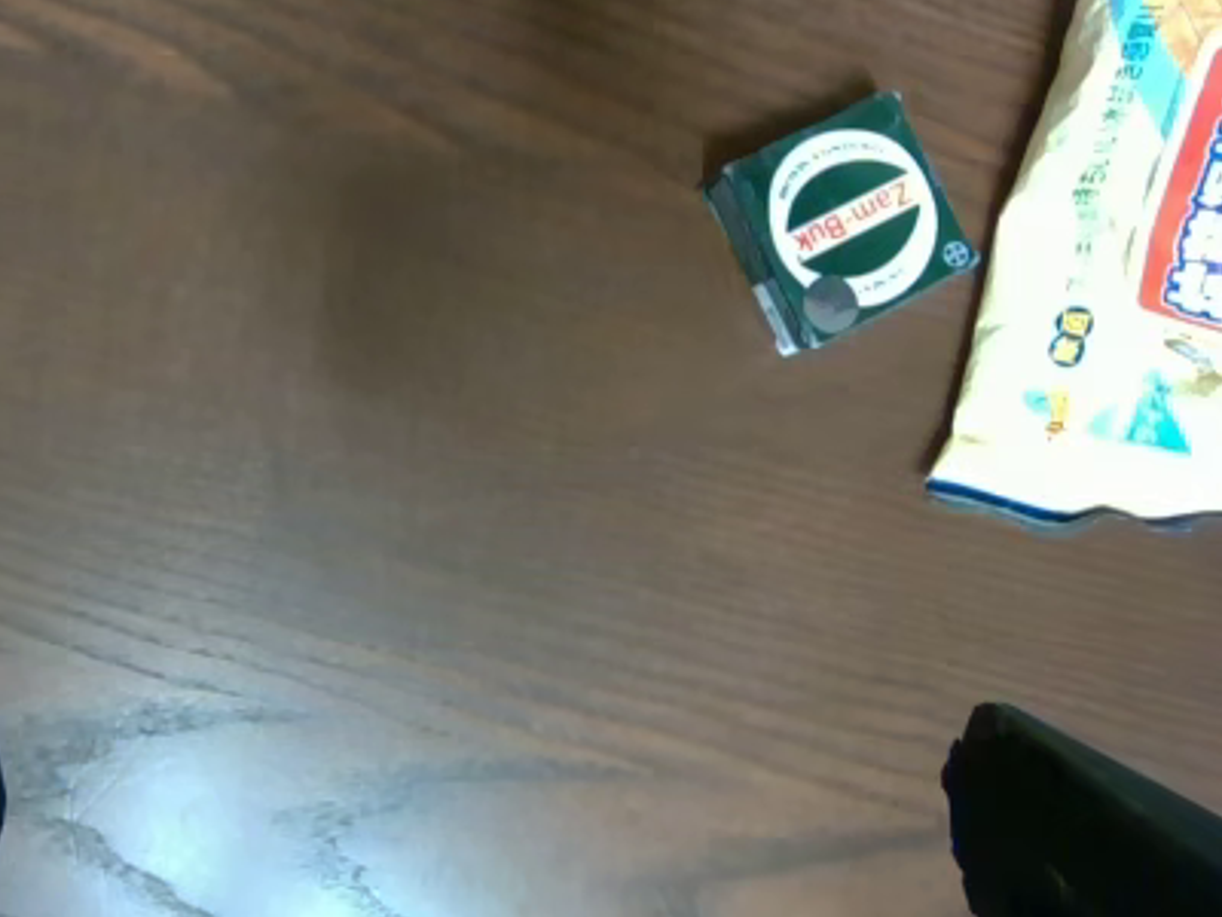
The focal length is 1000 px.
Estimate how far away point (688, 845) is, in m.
0.313
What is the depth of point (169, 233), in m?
0.303
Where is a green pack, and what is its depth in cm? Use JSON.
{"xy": [829, 206], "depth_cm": 30.4}
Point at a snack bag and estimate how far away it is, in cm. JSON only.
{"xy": [1208, 313], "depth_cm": 29.6}
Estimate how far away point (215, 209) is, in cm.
30.6
